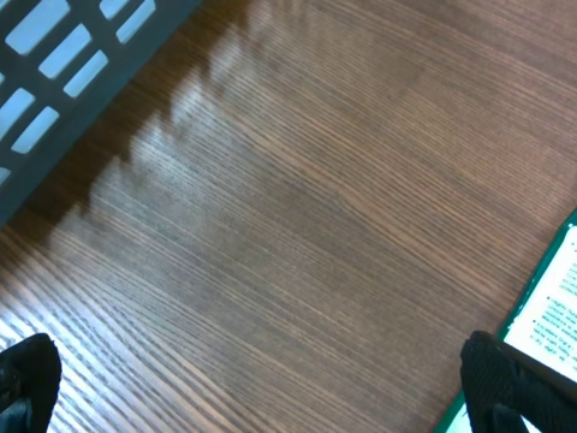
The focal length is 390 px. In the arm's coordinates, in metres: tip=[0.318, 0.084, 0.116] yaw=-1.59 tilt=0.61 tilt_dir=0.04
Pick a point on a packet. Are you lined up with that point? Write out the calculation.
Packet: pixel (576, 324)
Going straight down, the gripper lands at: (269, 310)
Gap right in the picture: about 0.160 m
Gap up in the picture: about -0.004 m
Picture right, in the arm's axes = (cos(yaw), sin(yaw)) = (cos(-1.59), sin(-1.59)) = (-0.019, -1.000)
Picture up, in the arm's axes = (-sin(yaw), cos(yaw)) = (1.000, -0.019)
Move = gap right * picture right + gap up * picture up = 0.160 * (-0.019, -1.000) + (-0.004) * (1.000, -0.019) = (-0.007, -0.160) m
Target = tip + move = (0.318, 0.084) + (-0.007, -0.160) = (0.311, -0.076) m
Length of the move = sqrt((-0.007)^2 + (-0.160)^2) = 0.160 m
Lined up (within 0.02 m)? 0.160 >= 0.02, so no
